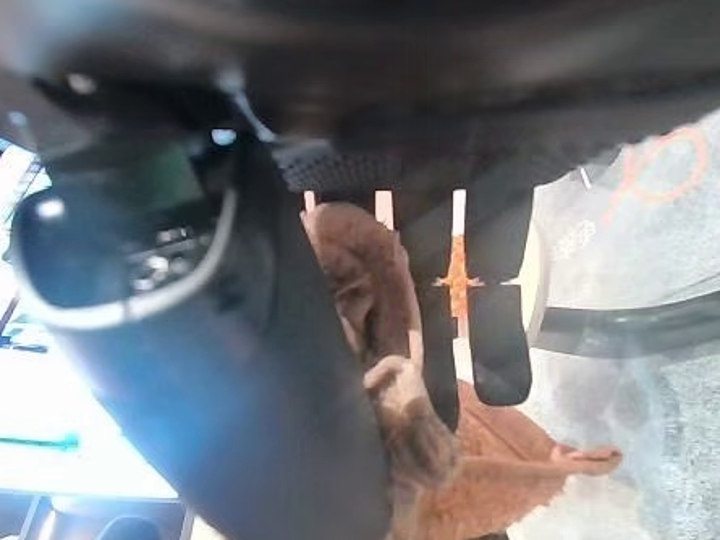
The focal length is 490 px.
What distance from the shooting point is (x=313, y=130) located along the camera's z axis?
6.5 centimetres

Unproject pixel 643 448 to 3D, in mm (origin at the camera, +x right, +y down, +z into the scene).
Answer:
(456, 286, 744)

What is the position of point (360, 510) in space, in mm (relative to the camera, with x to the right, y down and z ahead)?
(0, 47, 90)

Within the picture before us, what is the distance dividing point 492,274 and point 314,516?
71 mm

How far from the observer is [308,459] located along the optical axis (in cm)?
7.8

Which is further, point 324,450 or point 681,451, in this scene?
point 681,451

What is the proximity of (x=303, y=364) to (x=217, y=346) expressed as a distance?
0.049ft

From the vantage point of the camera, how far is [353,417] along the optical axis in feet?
0.282

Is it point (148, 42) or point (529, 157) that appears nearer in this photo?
point (148, 42)

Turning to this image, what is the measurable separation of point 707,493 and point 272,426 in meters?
0.790

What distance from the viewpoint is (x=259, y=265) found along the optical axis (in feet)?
0.209

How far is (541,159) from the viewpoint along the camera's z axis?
0.076m

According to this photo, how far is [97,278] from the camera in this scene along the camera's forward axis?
58 millimetres

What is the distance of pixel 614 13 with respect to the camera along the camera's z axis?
0.049 meters

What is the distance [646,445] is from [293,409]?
0.852 m

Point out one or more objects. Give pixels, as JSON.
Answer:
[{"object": "cloth", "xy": [507, 448]}]

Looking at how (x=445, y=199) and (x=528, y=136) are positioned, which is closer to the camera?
(x=528, y=136)

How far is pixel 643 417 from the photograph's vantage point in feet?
2.478
